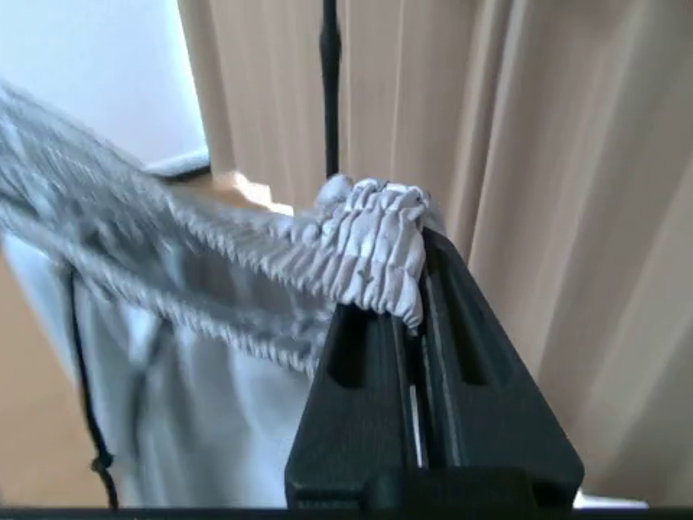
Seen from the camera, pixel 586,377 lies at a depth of 32.7 inches.
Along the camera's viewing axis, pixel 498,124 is 29.8 inches out.
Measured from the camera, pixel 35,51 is 61.7 inches away.
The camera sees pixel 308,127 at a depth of 44.9 inches.
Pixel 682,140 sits 21.7 inches from the camera.
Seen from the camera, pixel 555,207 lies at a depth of 29.2 inches.
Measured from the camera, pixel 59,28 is 61.1 inches away.
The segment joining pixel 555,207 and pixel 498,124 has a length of 6.4 inches.
